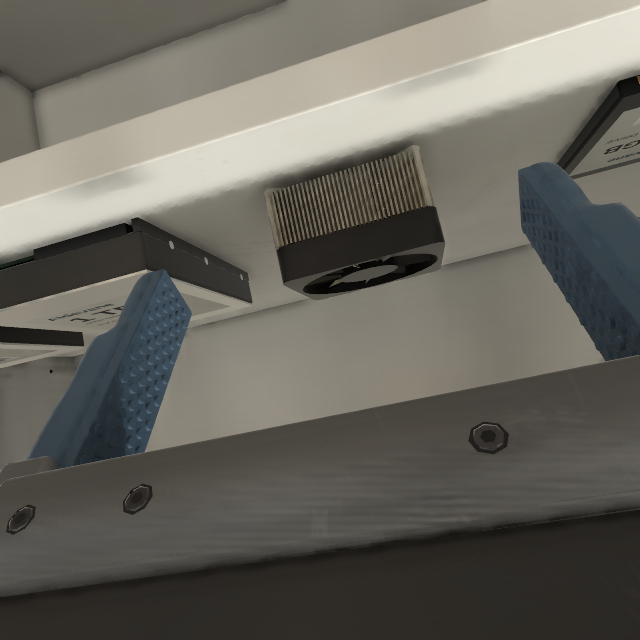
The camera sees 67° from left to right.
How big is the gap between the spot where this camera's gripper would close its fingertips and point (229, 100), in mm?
66

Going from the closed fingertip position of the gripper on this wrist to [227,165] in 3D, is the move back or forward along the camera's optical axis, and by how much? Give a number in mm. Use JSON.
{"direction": "forward", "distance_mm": 34}

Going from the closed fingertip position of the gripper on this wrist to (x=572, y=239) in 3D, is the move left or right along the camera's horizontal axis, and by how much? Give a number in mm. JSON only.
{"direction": "right", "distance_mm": 50}

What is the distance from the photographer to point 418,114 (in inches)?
7.07

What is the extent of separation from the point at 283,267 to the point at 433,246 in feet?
0.206

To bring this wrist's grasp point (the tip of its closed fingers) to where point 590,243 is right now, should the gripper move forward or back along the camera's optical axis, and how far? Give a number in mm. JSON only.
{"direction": "back", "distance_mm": 50}

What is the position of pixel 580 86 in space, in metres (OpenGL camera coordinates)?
(0.100, 0.090, -0.185)

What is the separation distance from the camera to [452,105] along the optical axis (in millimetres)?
178

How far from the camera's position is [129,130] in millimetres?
174

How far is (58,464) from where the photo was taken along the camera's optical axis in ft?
0.331

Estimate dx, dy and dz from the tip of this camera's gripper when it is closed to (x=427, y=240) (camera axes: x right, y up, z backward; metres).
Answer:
(0.038, 0.009, -0.040)

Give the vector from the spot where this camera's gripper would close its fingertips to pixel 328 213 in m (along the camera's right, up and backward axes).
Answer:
(-0.002, 0.022, -0.051)

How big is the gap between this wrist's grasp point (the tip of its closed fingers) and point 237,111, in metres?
0.061

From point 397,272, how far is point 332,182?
0.070 m

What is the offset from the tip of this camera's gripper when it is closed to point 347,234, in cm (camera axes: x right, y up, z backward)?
(0.6, 1.3, -4.7)

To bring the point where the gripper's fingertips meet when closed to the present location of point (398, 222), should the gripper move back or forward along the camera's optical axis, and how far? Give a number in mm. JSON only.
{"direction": "forward", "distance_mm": 43}

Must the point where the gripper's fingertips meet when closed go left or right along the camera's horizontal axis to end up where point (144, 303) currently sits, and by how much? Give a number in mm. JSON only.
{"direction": "left", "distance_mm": 58}

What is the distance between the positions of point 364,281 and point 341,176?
0.253ft

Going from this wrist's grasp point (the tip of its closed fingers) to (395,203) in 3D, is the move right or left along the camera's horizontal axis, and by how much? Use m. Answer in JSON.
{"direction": "right", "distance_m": 0.025}

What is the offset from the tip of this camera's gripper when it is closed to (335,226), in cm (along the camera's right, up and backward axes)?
(0.1, 1.6, -4.8)
